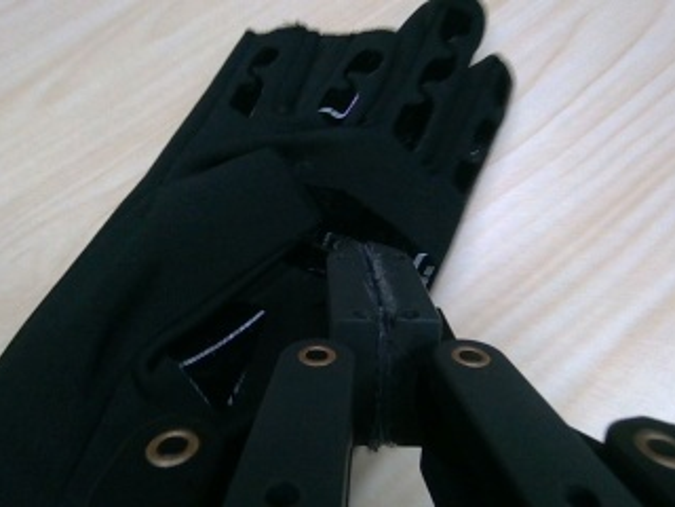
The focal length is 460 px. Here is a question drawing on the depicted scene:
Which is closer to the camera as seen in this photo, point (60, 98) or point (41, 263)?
point (41, 263)

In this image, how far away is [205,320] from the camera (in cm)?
12.3

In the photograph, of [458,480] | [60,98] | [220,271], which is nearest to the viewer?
[458,480]

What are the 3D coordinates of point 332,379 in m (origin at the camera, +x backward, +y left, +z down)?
(-0.066, 0.001, 0.018)

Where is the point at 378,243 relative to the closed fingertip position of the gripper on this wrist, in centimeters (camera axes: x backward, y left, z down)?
(-1.6, -0.5, -1.0)

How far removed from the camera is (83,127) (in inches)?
6.63

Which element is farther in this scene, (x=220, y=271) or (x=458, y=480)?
(x=220, y=271)

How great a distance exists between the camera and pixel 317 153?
14.0 cm

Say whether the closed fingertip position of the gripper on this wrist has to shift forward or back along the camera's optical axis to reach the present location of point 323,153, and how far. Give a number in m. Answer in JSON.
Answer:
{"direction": "forward", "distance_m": 0.027}

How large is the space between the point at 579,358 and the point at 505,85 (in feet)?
0.298

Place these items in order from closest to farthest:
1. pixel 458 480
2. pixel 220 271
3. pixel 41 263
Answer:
pixel 458 480 < pixel 220 271 < pixel 41 263

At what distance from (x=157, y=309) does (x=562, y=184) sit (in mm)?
128

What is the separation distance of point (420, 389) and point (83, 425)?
84mm

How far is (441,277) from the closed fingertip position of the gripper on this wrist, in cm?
3.3

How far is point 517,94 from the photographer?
164mm

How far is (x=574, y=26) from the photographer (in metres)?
0.177

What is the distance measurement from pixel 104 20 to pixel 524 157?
7.08 inches

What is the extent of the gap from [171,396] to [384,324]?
0.199 feet

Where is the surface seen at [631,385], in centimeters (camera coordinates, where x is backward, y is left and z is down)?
(-12.2, -7.7, 3.5)

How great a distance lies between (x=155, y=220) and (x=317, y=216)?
0.046m

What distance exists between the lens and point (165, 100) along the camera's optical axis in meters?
0.172

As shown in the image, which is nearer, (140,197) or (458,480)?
(458,480)

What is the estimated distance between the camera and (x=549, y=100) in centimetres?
16.2

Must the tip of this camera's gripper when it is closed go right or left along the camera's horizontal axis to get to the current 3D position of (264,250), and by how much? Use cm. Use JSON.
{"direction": "left", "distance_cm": 2.7}

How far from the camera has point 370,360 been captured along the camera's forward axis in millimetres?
79

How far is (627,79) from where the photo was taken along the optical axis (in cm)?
16.5

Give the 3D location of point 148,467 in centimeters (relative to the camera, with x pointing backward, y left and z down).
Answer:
(-5.2, 2.2, 2.5)
